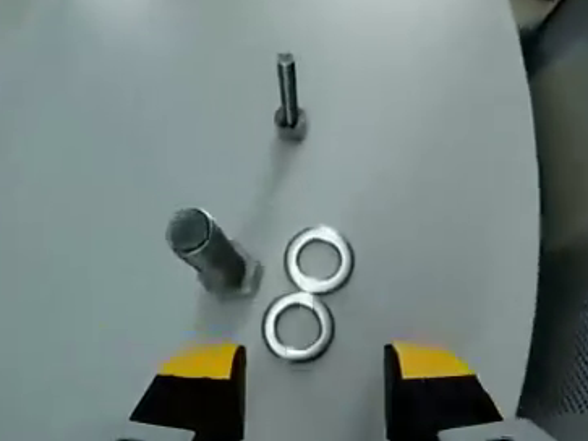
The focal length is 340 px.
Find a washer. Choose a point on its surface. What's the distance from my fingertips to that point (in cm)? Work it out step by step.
Where the fingertips would meet: pixel (302, 325), depth ≈ 12.4 cm
Washer: pixel (324, 235), depth ≈ 18.4 cm
Forward = object depth - fingertip depth = 18.4 - 12.4 = 6.0 cm
Right of the fingertips ≈ 1.1 cm
Down from the fingertips ≈ -2.8 cm
Straight-line distance = √(forward² + right² + down²) = √(6.0² + 1.1² + (-2.8)²) = 6.7 cm
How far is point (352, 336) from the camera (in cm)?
16.2
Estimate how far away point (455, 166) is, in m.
0.205
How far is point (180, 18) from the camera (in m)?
0.280
